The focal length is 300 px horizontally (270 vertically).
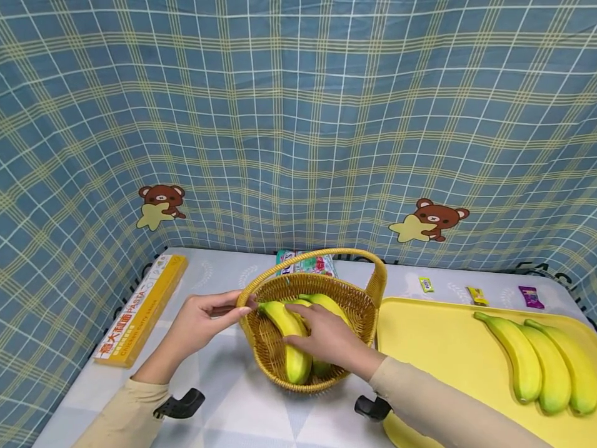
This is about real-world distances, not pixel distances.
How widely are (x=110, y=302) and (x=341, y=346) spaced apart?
1.687ft

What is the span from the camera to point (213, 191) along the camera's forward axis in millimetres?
668

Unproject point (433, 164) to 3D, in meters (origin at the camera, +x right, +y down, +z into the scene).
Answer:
(0.254, -0.124, 0.564)

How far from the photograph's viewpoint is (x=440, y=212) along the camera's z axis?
625 mm

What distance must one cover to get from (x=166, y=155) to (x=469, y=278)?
0.78m

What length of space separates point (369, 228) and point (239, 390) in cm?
46.1

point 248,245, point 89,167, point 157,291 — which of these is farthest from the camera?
point 248,245

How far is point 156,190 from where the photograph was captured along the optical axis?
0.67 metres

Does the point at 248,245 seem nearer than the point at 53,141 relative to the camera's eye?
No

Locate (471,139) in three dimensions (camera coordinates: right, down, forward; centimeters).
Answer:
(29.5, -16.0, 51.2)

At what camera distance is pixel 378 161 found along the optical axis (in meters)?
0.57

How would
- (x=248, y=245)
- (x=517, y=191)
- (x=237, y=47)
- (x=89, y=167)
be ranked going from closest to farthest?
(x=237, y=47), (x=89, y=167), (x=517, y=191), (x=248, y=245)

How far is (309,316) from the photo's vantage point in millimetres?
489

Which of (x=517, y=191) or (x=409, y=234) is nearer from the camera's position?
(x=517, y=191)

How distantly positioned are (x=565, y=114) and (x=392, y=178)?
269 mm

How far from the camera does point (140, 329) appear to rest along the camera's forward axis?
1.908ft

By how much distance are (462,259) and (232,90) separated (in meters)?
0.66

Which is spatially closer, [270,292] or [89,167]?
[89,167]

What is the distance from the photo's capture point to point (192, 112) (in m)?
0.53

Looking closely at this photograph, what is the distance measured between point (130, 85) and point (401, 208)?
583mm

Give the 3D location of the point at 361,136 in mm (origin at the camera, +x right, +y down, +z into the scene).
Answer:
(107, -166, 510)

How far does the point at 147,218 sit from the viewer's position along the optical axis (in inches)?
27.39

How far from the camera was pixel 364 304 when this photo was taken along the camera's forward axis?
626 mm
